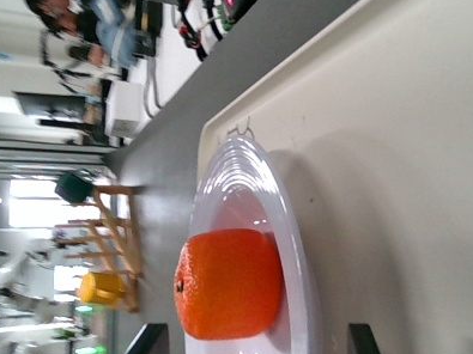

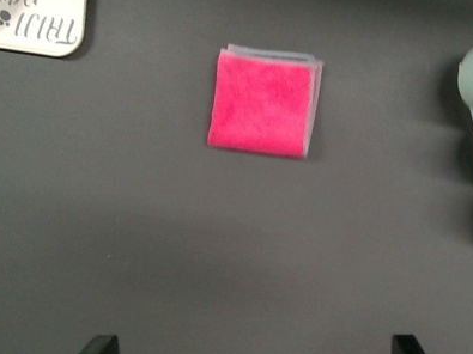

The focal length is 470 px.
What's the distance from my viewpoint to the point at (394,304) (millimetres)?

571

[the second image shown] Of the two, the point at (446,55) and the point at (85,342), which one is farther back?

point at (85,342)

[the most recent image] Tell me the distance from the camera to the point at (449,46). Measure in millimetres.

525

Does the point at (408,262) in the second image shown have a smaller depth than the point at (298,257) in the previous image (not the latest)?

no

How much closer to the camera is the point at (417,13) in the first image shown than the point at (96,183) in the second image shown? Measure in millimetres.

436

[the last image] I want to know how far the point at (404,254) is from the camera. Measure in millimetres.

562

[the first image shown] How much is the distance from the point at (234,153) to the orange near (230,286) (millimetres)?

76

